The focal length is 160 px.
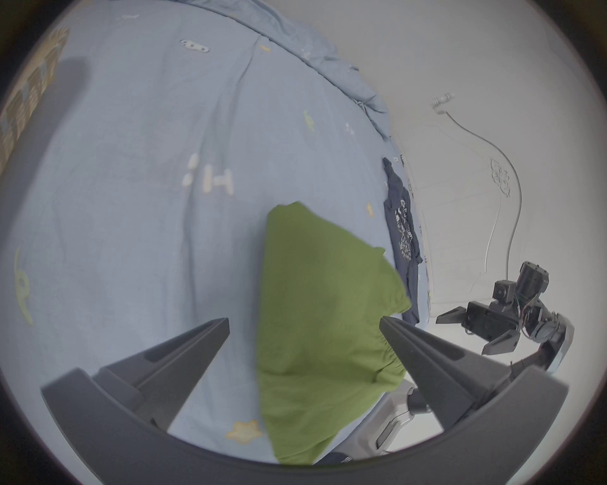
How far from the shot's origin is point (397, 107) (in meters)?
0.953

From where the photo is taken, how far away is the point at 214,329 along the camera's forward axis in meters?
0.072

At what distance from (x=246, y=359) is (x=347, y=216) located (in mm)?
251

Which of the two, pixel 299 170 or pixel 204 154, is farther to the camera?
pixel 299 170

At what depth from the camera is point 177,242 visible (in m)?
0.105

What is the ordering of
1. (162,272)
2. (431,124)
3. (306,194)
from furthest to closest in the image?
1. (431,124)
2. (306,194)
3. (162,272)

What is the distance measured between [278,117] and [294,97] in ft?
0.336

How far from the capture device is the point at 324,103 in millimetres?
327

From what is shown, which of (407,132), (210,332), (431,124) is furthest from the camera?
(407,132)

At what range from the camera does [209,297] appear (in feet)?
0.376

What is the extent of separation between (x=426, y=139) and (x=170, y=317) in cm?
134.8

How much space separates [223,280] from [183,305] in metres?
0.038

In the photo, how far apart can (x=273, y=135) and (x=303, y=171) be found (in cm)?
6.4

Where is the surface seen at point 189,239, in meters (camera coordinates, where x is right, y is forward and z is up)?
(-0.089, 0.112, 0.002)

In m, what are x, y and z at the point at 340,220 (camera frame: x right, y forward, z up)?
(0.061, 0.260, 0.036)

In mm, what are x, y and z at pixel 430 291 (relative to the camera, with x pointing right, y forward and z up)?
(685, 723, -266)

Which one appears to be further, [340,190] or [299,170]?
[340,190]

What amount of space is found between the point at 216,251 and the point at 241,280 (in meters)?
0.033

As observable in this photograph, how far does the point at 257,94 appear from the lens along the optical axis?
185mm

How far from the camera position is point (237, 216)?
14.4 centimetres

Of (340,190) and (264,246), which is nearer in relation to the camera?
(264,246)

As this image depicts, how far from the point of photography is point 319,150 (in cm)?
25.9

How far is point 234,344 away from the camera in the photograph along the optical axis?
0.388 ft
